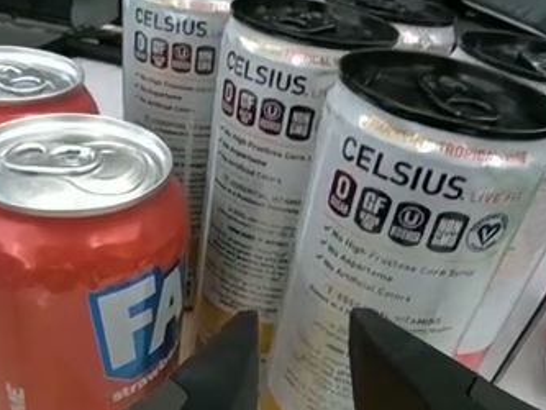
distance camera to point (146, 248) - 134 millimetres.
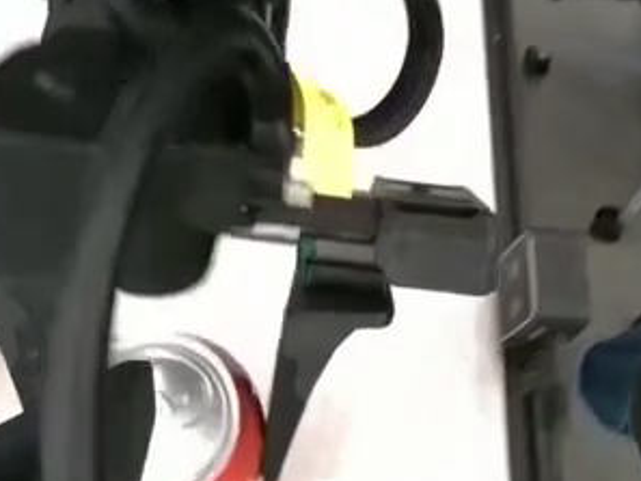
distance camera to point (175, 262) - 136 millimetres.
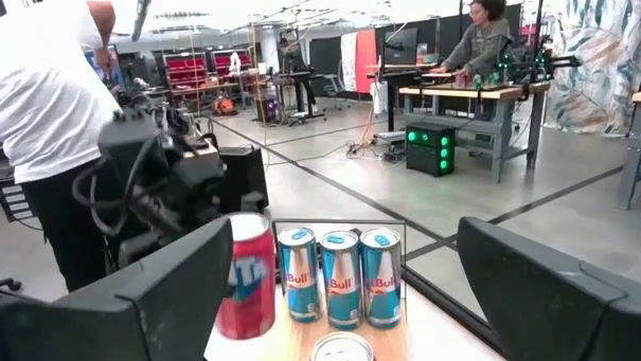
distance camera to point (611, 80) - 3656 millimetres.
